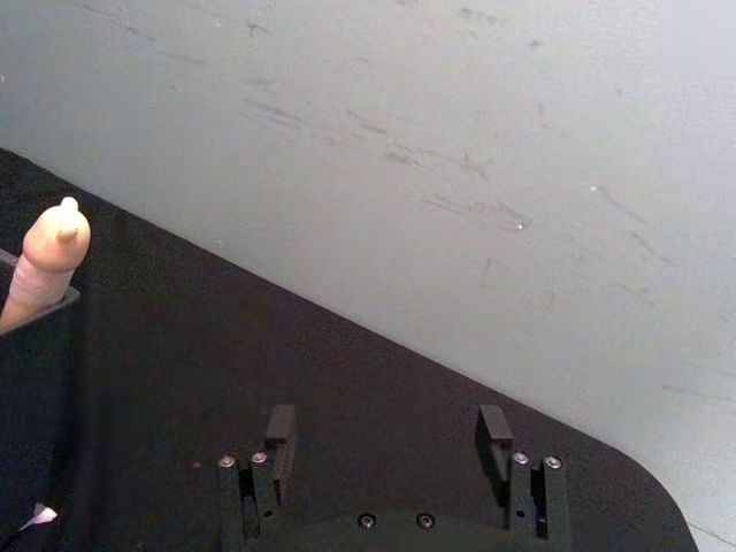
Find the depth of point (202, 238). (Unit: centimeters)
47.5 cm
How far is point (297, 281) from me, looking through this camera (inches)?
18.2 in
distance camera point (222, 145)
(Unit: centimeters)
43.3 cm
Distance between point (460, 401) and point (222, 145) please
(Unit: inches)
12.8 in
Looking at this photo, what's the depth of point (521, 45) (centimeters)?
33.6 cm
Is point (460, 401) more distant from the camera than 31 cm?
Yes
